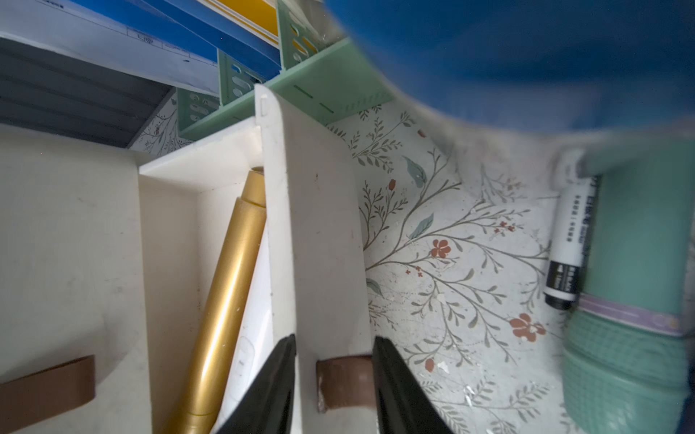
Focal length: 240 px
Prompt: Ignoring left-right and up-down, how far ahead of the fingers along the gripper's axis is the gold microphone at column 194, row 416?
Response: 1.3in

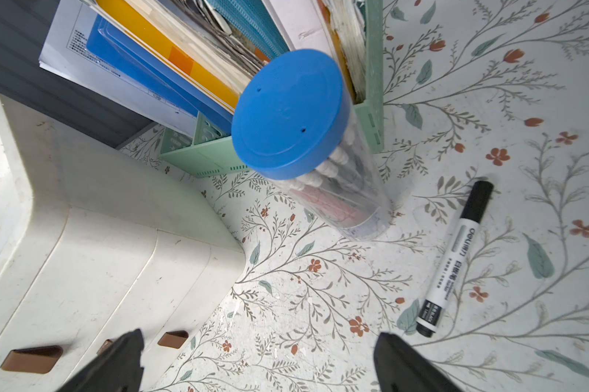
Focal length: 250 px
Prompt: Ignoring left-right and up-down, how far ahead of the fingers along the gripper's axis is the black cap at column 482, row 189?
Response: 5.9in

